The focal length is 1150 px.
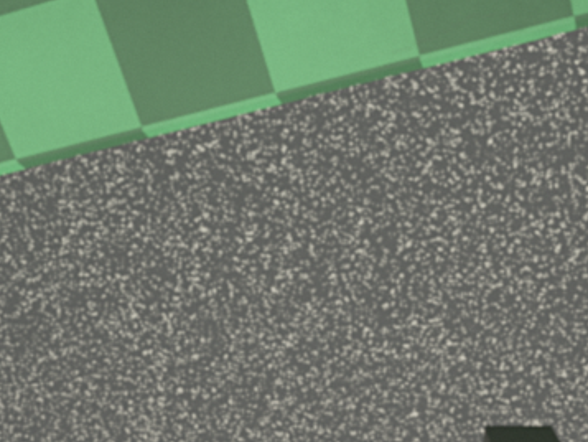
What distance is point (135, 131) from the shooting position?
0.681ft

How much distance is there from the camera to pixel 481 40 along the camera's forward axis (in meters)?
0.193

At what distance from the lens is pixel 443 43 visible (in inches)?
7.64

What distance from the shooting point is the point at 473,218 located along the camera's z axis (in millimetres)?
1104

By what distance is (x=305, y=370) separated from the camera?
119.9 centimetres

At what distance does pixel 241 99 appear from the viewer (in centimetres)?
20.3

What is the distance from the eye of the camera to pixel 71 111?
20.7 centimetres

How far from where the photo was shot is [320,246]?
1137 mm

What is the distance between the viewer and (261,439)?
1.243 metres
